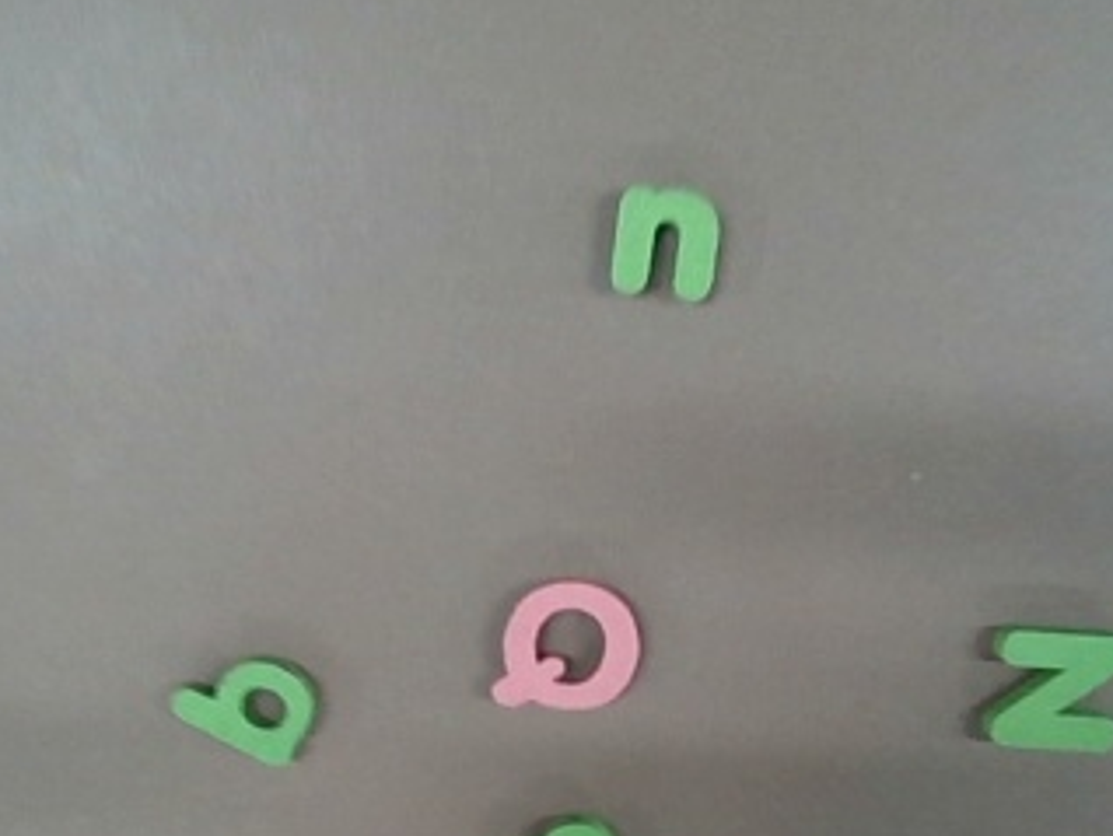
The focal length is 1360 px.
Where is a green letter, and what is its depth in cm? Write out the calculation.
Position in the image: (645, 208)
Edges: (614, 238), (715, 249)
Apparent size = √((715 - 614)² + (249 - 238)²) = 102 px
Physical size ≈ 2.3 cm
Depth = focal length · physical size / apparent size = 1360 · 2.3 / 102 = 30.7 cm
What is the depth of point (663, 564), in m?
0.334
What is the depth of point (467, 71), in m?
0.310
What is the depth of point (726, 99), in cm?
31.0
